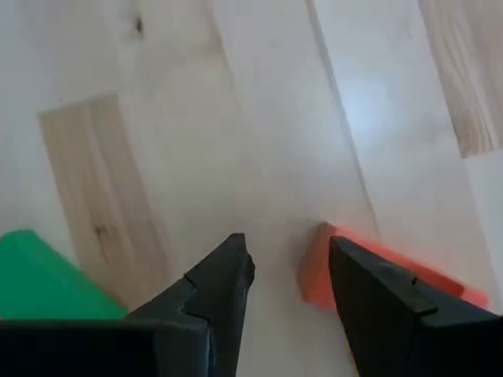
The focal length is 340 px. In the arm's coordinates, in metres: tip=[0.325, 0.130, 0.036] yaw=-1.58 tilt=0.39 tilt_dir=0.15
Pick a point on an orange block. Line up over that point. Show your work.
Orange block: pixel (313, 279)
Spot straight below the gripper: (288, 236)
Offset right in the image ≈ 0.011 m
Offset up in the image ≈ -0.018 m
Image right, in the arm's axes = (cos(yaw), sin(yaw)) = (cos(-1.58), sin(-1.58)) = (-0.009, -1.000)
Image up, in the arm's axes = (-sin(yaw), cos(yaw)) = (1.000, -0.009)
Move = offset right × image right + offset up × image up = 0.011 × (-0.009, -1.000) + (-0.018) × (1.000, -0.009) = (-0.018, -0.011) m
New position = tip + move = (0.325, 0.130) + (-0.018, -0.011) = (0.307, 0.119) m
Length of the move = √((-0.018)² + (-0.011)²) = 0.021 m
Lined up already (within 0.02 m)? 0.021 ≥ 0.02, so no
